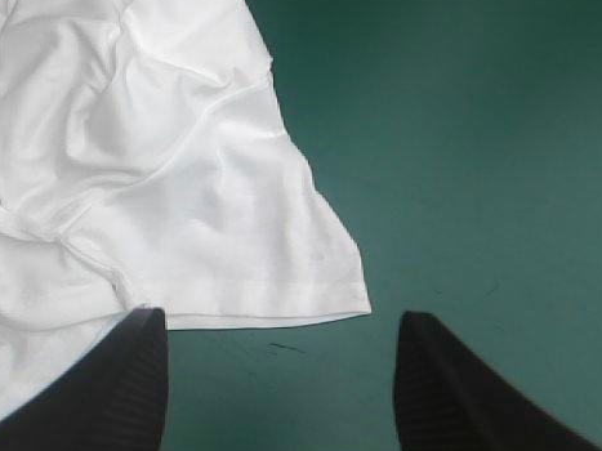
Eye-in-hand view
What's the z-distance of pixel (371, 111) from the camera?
46.0 centimetres

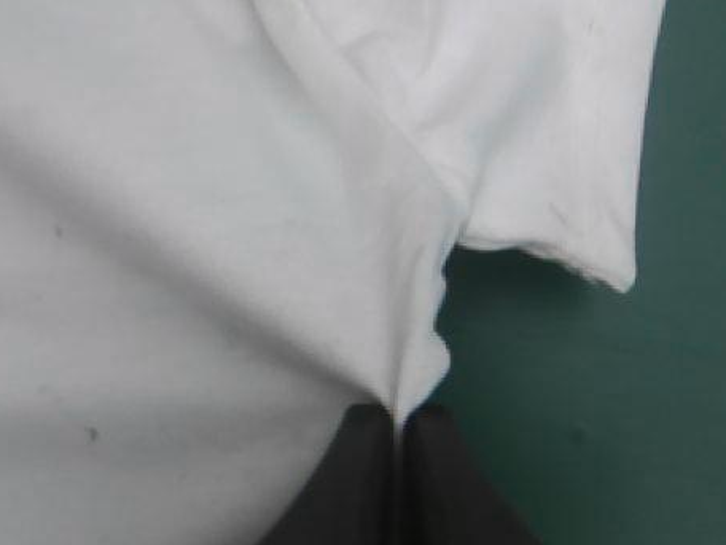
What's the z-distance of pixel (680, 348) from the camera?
22.1 centimetres

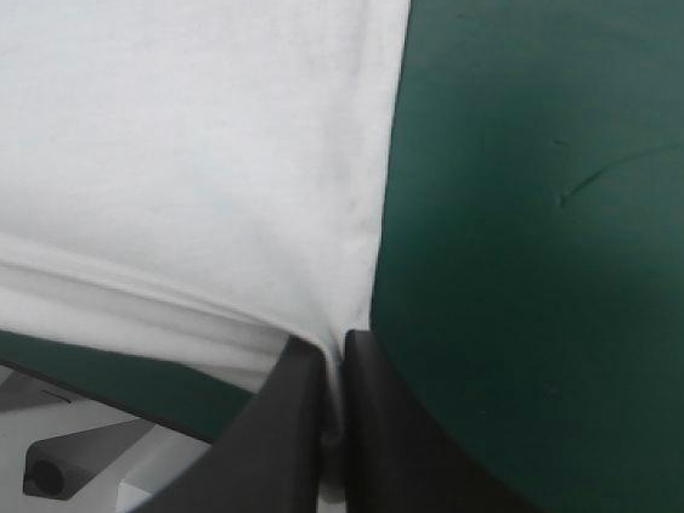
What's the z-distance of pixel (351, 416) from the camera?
9.7 centimetres

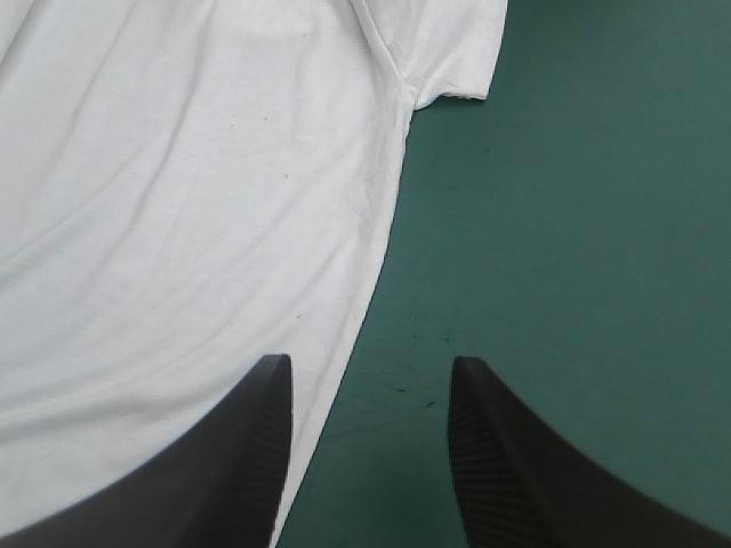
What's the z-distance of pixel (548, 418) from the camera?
33.4 centimetres

